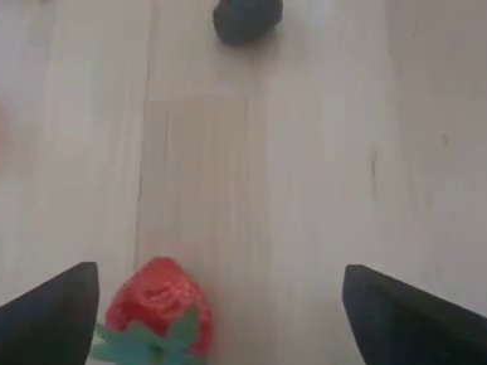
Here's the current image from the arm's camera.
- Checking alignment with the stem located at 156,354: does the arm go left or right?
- Left, judging by the image.
